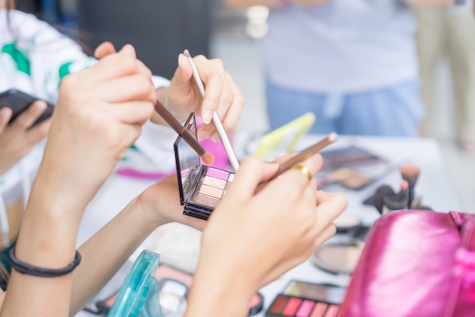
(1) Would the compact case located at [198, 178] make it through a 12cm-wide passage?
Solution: yes
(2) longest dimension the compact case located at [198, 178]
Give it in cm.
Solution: around 9.7cm
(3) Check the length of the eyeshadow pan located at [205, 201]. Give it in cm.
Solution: around 2.6cm
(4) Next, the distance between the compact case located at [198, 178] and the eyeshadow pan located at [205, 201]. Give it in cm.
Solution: around 3.4cm
